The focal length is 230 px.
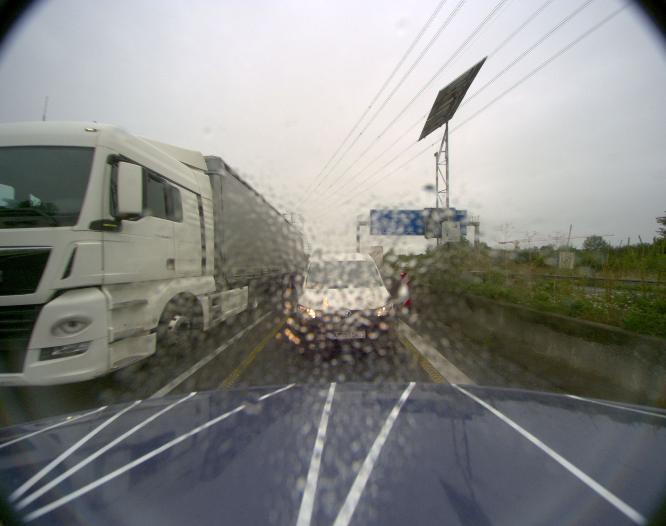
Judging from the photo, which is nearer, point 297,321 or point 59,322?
point 59,322

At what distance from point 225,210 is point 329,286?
307 centimetres

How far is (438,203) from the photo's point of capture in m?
8.31

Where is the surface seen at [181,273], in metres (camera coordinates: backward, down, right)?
(-3.97, 0.14, -2.61)

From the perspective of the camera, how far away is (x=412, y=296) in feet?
25.9

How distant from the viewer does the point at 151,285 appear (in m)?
3.33

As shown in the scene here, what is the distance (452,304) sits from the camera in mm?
5383

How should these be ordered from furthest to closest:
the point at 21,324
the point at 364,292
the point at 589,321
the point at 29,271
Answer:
the point at 364,292, the point at 589,321, the point at 21,324, the point at 29,271

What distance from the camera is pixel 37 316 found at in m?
2.43

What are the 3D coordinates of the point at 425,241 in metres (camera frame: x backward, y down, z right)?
(-8.41, -0.86, 3.27)

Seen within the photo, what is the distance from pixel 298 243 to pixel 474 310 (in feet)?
42.2

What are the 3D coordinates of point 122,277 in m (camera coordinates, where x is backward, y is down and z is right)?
(-2.90, 0.15, -2.63)

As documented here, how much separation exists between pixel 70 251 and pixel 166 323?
1.56 meters

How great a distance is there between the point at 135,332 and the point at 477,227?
45599mm

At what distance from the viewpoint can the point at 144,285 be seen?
3215 mm

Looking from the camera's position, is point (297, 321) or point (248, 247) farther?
point (248, 247)

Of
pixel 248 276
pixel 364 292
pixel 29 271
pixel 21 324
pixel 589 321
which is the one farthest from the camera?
pixel 248 276

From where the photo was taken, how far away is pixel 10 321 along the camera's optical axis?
2.44 metres

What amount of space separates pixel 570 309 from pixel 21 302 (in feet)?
21.7

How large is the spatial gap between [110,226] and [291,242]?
1109 centimetres

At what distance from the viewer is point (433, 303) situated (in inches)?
251

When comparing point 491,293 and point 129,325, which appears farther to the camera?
point 491,293

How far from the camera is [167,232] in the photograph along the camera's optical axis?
12.1ft
